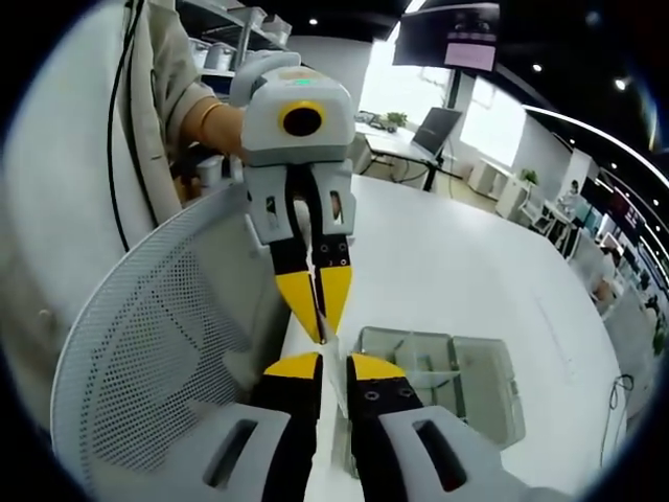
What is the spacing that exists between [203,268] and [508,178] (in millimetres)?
4571

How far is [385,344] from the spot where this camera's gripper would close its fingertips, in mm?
140

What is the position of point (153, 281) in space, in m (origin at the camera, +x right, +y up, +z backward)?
(-0.148, -0.021, -0.134)

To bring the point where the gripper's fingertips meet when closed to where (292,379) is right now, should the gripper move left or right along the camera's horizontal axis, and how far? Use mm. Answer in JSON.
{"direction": "left", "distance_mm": 21}

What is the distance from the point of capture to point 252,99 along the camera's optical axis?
9.9 cm

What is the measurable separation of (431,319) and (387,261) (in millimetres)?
135

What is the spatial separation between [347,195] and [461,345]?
23.9 cm

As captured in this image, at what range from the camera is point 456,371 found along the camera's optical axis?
0.608ft

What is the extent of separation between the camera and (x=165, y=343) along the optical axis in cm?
13.6

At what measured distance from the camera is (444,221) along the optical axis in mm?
583

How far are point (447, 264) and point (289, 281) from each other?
1.291ft

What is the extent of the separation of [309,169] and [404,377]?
0.471 ft

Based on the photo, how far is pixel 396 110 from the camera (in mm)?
3673

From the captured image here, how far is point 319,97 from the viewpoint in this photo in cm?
9.9

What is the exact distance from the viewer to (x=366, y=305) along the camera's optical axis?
0.310 m

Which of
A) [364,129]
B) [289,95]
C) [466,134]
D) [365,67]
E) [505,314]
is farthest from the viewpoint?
[466,134]

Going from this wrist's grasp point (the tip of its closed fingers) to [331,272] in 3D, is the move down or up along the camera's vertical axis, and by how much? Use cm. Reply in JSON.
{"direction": "up", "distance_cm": 5.2}

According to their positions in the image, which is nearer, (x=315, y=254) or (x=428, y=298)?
(x=315, y=254)

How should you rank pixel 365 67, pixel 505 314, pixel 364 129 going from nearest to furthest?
pixel 505 314
pixel 364 129
pixel 365 67

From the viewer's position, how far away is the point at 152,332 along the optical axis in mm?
126

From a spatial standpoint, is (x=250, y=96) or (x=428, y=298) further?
(x=428, y=298)

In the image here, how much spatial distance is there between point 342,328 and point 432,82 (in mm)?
5051

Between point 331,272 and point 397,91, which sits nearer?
point 331,272

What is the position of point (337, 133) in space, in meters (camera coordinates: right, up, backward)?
(0.001, 0.078, -0.126)

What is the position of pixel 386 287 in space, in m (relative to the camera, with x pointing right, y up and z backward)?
(0.082, -0.050, -0.346)

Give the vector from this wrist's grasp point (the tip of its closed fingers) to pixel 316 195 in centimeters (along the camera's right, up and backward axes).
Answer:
(-1.7, 10.5, -2.6)

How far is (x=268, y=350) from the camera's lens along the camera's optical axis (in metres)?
0.251
